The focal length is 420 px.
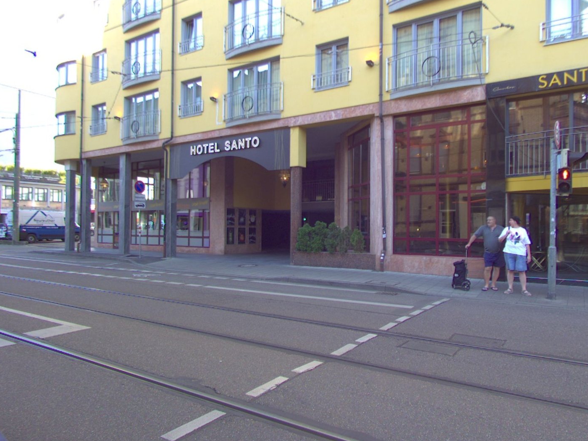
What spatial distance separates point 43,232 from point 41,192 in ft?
81.4

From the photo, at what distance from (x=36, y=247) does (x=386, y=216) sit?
27.5 metres

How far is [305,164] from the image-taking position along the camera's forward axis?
607 inches

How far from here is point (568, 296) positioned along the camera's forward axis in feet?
29.4

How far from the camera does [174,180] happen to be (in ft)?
63.1

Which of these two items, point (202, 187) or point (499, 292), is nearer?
point (499, 292)

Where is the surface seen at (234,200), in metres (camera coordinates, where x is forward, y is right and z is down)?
(21.65, -3.04, -1.02)

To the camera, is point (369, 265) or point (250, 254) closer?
point (369, 265)

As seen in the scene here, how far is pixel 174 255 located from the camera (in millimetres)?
19316

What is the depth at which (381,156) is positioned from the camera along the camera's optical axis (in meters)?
13.2

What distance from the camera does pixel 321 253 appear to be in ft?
47.2

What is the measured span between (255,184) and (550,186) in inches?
609

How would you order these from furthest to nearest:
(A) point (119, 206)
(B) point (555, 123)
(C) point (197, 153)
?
(A) point (119, 206), (C) point (197, 153), (B) point (555, 123)

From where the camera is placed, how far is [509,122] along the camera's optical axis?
36.9 ft

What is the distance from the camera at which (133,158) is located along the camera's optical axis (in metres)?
23.0

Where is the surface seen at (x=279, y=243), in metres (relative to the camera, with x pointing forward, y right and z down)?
(31.87, -1.07, 1.70)

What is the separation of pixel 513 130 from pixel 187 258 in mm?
14235

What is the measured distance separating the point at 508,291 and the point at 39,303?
9959mm

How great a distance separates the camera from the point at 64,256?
75.2 ft

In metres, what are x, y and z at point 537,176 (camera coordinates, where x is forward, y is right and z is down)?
(10.35, 6.19, -1.08)

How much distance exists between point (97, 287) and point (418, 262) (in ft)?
28.8

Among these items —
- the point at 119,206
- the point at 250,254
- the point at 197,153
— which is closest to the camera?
the point at 197,153
